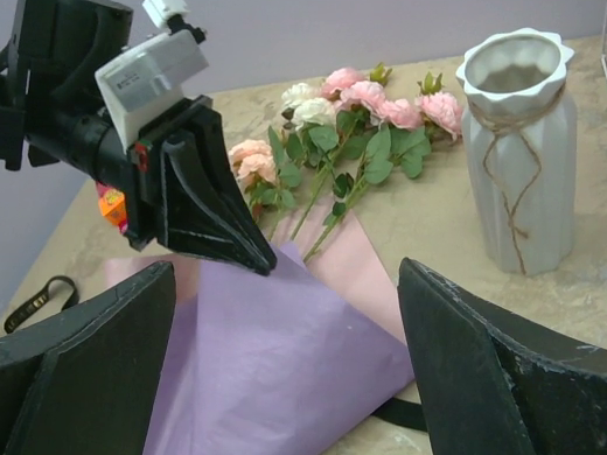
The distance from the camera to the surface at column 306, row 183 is 26 in.
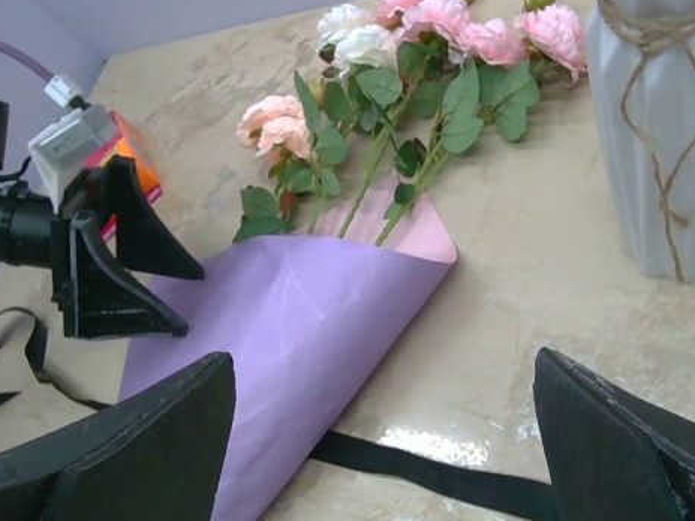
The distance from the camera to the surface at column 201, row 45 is 33 in.
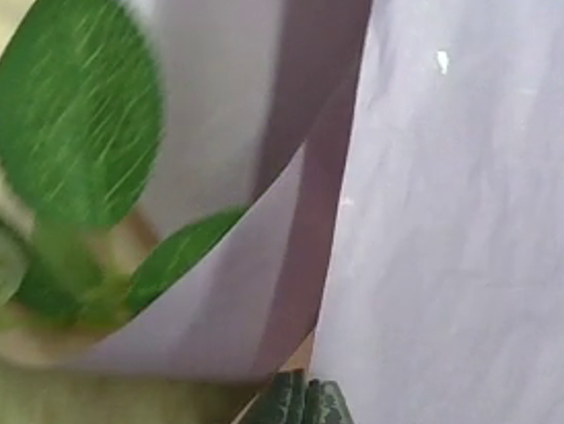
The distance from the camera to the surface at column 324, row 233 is 7 in.
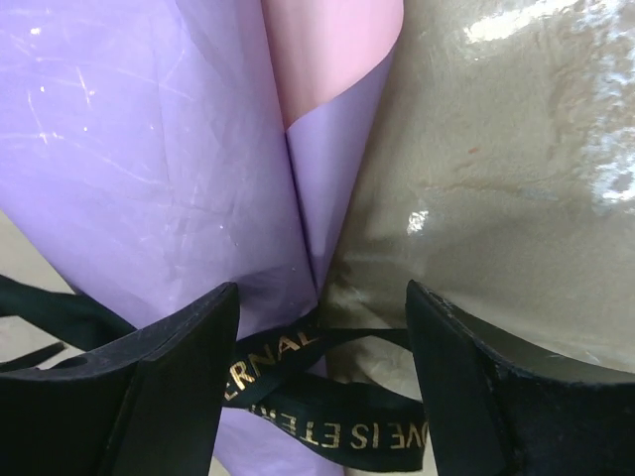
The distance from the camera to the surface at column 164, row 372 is 3 in.
